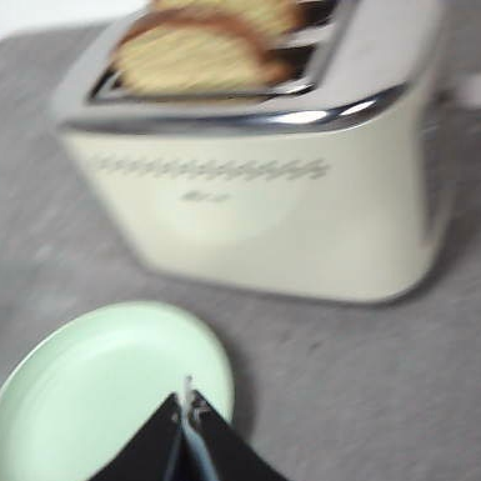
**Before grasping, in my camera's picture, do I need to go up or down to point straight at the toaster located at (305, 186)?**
To be aimed dead at the toaster located at (305, 186), I should move in my camera view up.

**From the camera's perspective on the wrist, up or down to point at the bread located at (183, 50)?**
In the camera picture, the vertical way to aim at the bread located at (183, 50) is up.

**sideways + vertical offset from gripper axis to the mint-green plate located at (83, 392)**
To line the gripper up with the mint-green plate located at (83, 392) in its own frame, it should move 8.3 centimeters to the left and 16.5 centimeters down.

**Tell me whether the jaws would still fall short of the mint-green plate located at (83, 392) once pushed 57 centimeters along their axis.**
No.

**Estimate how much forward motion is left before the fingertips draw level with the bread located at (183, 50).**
The forward offset of the bread located at (183, 50) from the gripper's fingertips along the approach axis is 24.4 centimeters.

